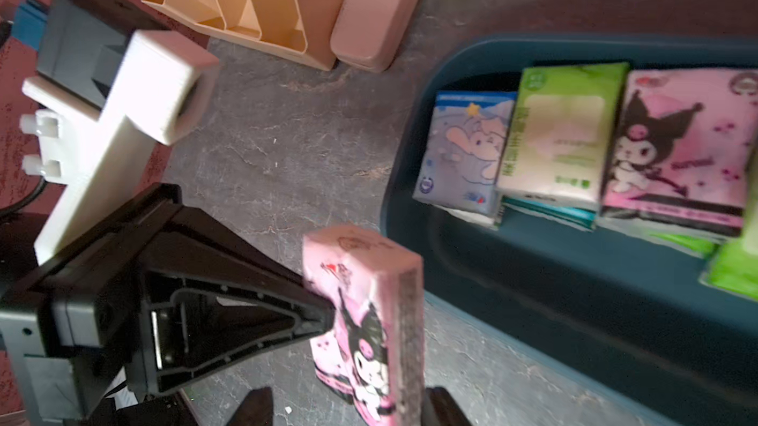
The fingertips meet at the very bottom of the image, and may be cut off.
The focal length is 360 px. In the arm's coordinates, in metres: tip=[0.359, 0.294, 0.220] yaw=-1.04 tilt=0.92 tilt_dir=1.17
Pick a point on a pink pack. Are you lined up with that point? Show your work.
Pink pack: at (367, 357)
Spot straight below the gripper: (523, 339)
Gap right in the image ~ -0.018 m
Gap up in the image ~ 0.006 m, ignoring height (the point only appears below the landing spot because of the viewpoint)
Image right, in the arm's axes = (cos(yaw), sin(yaw)) = (cos(-1.04), sin(-1.04)) = (0.506, -0.862)
Image up, in the arm's axes = (-sin(yaw), cos(yaw)) = (0.862, 0.506)
Move = gap right * image right + gap up * image up = -0.018 * (0.506, -0.862) + 0.006 * (0.862, 0.506) = (-0.004, 0.019) m
Goal = tip + move = (0.359, 0.294) + (-0.004, 0.019) = (0.355, 0.313) m
Length of the move = sqrt((-0.004)**2 + 0.019**2) = 0.019 m
Lined up (within 0.02 m)? 0.019 < 0.02, so yes
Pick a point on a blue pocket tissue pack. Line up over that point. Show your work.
Blue pocket tissue pack: at (471, 114)
Spot straight below the gripper: (523, 339)
Gap right in the image ~ -0.004 m
Gap up in the image ~ 0.135 m
Image right, in the arm's axes = (cos(yaw), sin(yaw)) = (cos(-1.04), sin(-1.04)) = (0.506, -0.862)
Image up, in the arm's axes = (-sin(yaw), cos(yaw)) = (0.862, 0.506)
Move = gap right * image right + gap up * image up = -0.004 * (0.506, -0.862) + 0.135 * (0.862, 0.506) = (0.114, 0.072) m
Goal = tip + move = (0.359, 0.294) + (0.114, 0.072) = (0.473, 0.366) m
Length of the move = sqrt(0.114**2 + 0.072**2) = 0.135 m
Lined up before the move (within 0.02 m)? 0.135 >= 0.02, so no
